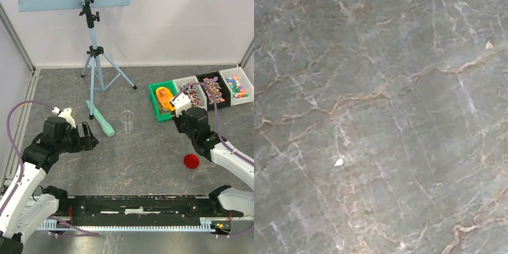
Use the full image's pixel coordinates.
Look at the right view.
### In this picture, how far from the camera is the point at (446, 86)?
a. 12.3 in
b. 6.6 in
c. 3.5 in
a

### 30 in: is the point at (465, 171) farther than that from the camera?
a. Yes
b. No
b

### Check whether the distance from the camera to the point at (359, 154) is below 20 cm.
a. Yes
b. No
b

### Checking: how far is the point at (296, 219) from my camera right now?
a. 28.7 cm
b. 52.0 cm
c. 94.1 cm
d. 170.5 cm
a

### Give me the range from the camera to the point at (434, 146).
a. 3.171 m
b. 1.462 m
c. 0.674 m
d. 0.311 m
d

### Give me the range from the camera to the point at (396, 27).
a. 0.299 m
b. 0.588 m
a

